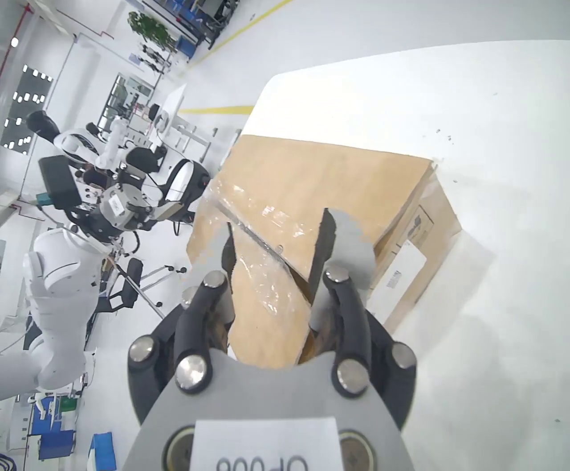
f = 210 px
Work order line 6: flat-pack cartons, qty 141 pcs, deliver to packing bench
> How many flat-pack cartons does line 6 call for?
Line 6 calls for 141 pcs.
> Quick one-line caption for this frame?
A robot gripper hovers over a taped cardboard box on a white table in a bright lab.
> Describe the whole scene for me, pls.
A two-fingered gripper is reaching over a brown cardboard box with clear tape on it, sitting on a white table. Behind the table is a bright lab or workshop with office chairs, a white robot and a plant. The view is tilted, so the background looks turned on its side.
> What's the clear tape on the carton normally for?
Sealing the box shut.
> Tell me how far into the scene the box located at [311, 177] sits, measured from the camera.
Approximately 20.6 cm.
